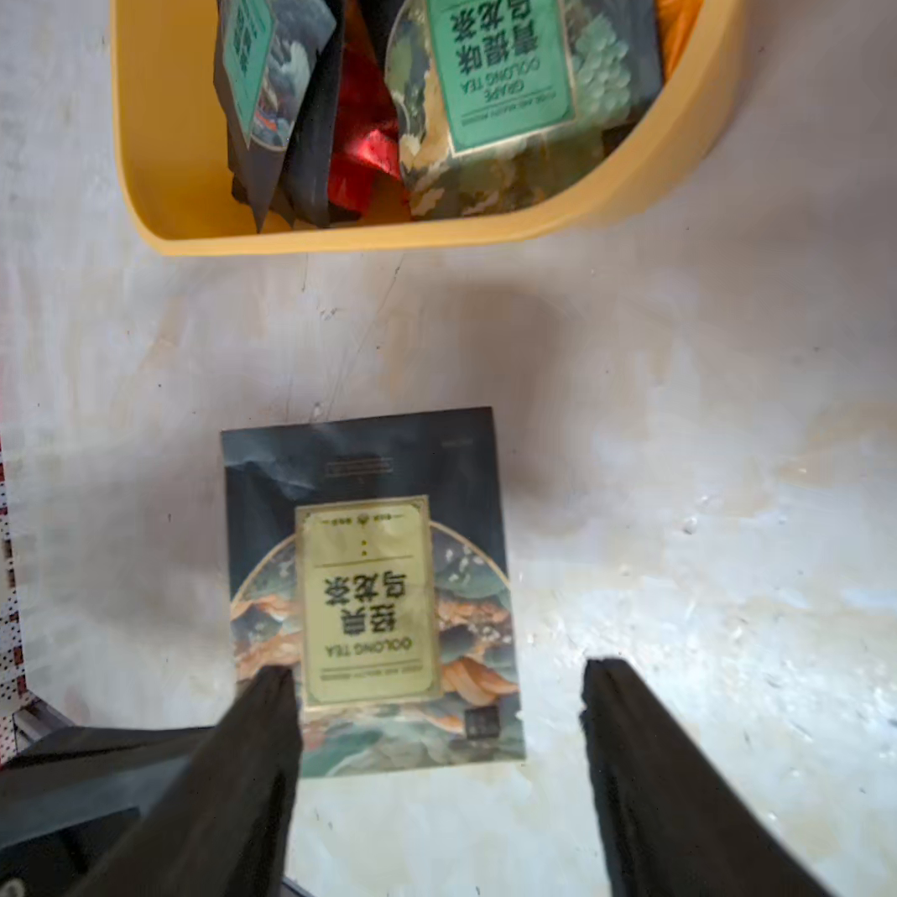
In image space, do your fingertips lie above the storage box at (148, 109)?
no
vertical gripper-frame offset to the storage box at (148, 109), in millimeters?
up: 80
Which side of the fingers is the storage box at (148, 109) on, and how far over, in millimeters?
left: 128
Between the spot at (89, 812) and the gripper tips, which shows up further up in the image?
the gripper tips
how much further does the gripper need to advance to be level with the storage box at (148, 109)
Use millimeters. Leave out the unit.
211
